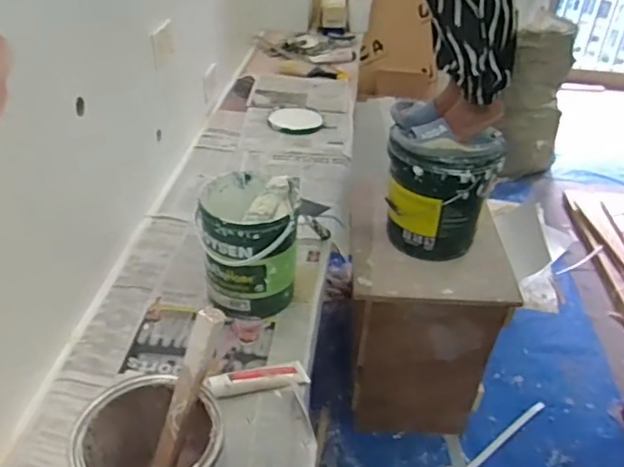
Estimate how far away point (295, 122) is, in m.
1.776
